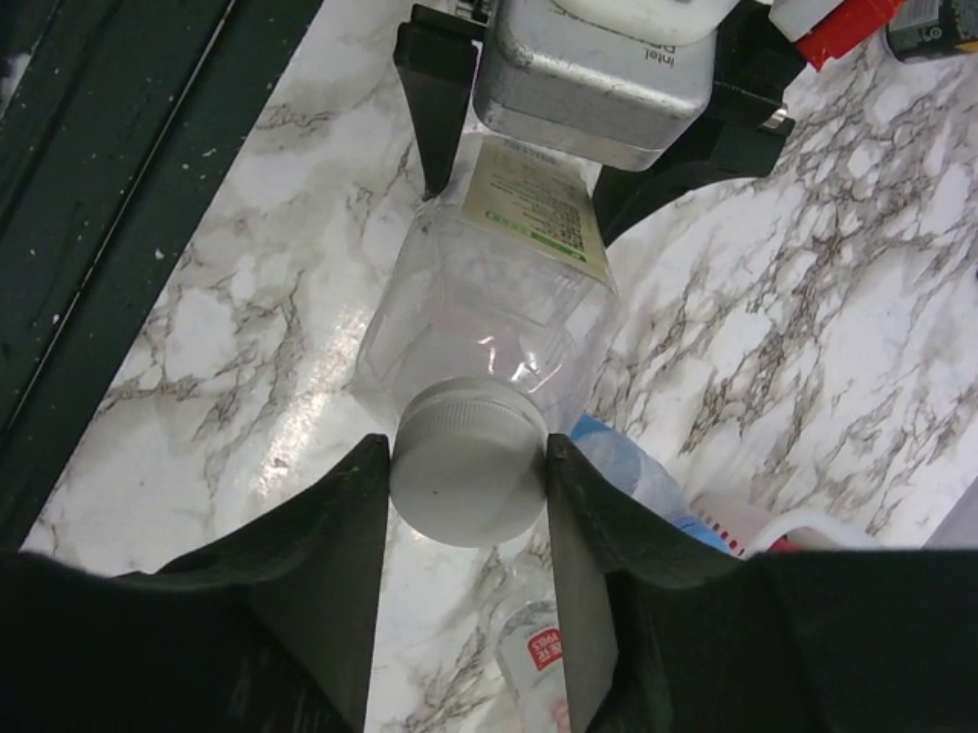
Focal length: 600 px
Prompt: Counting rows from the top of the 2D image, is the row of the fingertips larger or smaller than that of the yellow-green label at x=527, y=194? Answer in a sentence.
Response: The row number is larger for the fingertips.

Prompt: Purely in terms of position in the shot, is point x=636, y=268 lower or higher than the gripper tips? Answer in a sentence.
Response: In the shot, point x=636, y=268 appears higher than the gripper tips.

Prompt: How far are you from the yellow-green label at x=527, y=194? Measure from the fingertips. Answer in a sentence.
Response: That's about 11.4 cm.

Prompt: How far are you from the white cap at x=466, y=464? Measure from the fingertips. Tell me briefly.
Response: Approximately 0.9 cm.

